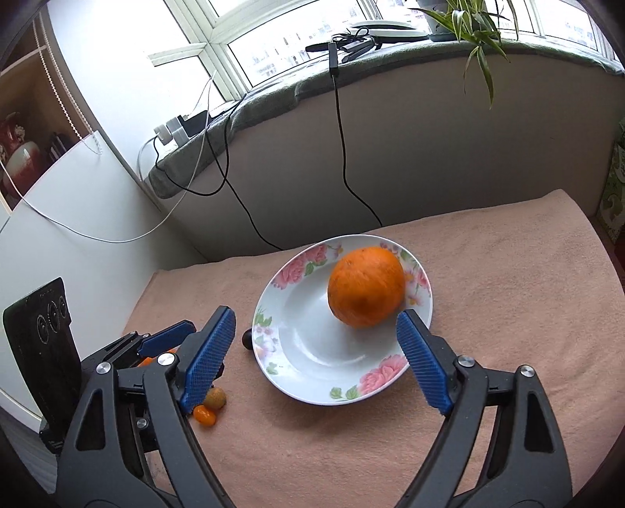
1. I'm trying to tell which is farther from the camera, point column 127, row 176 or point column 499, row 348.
Of point column 127, row 176 and point column 499, row 348, the more distant from the viewpoint is point column 127, row 176.
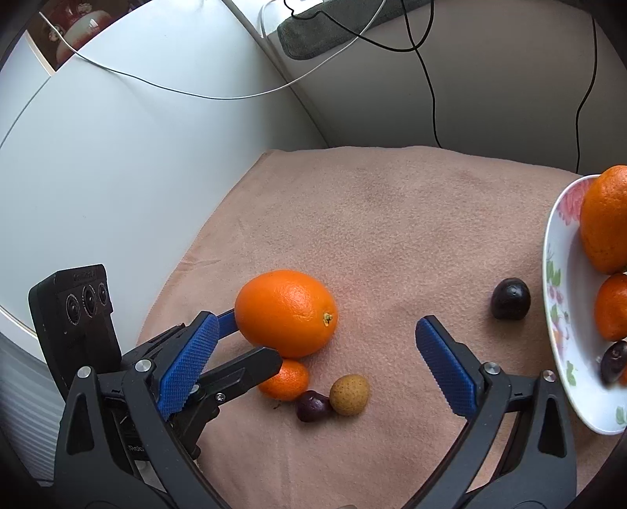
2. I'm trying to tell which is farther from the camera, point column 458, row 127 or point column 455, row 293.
Of point column 458, row 127 and point column 455, row 293, the more distant from the viewpoint is point column 458, row 127.
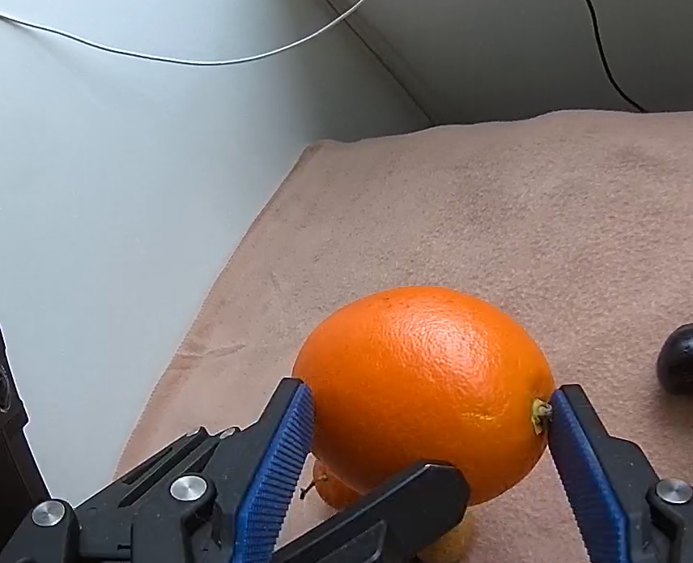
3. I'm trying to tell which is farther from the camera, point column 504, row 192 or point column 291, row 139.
Of point column 504, row 192 and point column 291, row 139, the more distant from the viewpoint is point column 291, row 139.
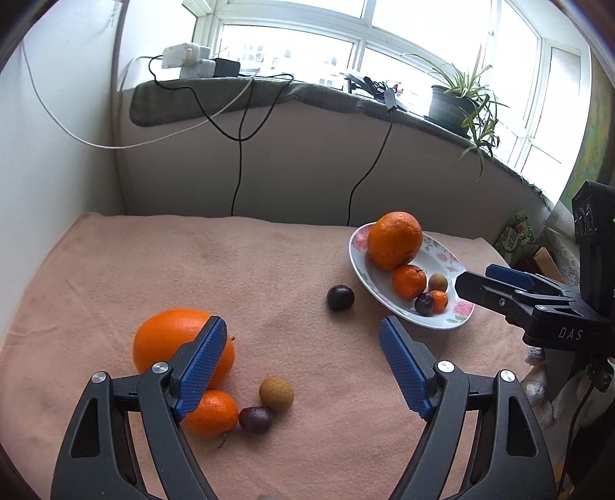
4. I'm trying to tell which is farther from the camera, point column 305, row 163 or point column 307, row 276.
Of point column 305, row 163 and point column 307, row 276, the more distant from the viewpoint is point column 305, row 163.
